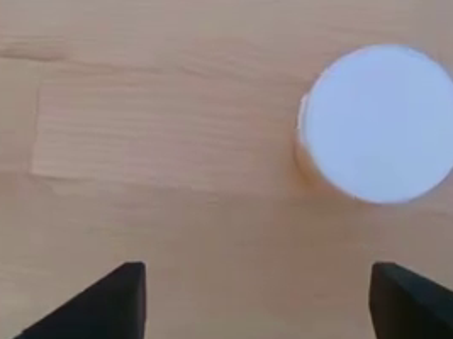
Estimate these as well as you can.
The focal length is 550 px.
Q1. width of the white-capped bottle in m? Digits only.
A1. 0.044

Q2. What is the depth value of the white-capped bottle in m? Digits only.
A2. 0.152

